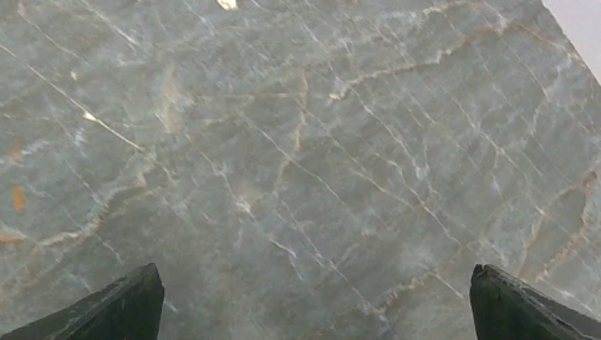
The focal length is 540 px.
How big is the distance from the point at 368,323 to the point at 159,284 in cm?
7.1

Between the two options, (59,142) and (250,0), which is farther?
(250,0)

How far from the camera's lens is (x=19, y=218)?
0.541 feet

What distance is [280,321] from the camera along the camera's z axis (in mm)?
170

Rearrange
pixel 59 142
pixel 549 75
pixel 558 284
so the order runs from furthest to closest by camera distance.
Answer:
1. pixel 549 75
2. pixel 558 284
3. pixel 59 142

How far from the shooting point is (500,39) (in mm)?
246

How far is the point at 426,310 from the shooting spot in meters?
0.183

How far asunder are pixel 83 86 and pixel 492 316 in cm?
14.9

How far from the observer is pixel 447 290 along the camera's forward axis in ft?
0.616

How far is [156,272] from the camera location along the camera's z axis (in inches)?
5.60

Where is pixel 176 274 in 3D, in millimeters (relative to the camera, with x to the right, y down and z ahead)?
(-39, 33, 169)

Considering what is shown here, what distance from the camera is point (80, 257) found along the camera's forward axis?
0.538 feet

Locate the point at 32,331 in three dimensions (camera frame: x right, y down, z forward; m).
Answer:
(-0.048, 0.029, 0.096)

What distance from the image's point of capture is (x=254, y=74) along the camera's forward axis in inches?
8.10

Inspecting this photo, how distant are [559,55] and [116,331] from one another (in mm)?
229

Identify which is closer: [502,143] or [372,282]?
[372,282]

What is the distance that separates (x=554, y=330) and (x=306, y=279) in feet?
0.315

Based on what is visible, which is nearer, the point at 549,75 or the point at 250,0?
the point at 250,0

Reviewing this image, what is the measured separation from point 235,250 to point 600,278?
0.145 meters

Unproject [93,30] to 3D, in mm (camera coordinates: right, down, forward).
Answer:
(-73, -49, 197)

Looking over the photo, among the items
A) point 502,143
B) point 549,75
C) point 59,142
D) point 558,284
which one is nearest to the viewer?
point 59,142

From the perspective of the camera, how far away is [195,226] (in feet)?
0.579

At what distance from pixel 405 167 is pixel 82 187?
114mm
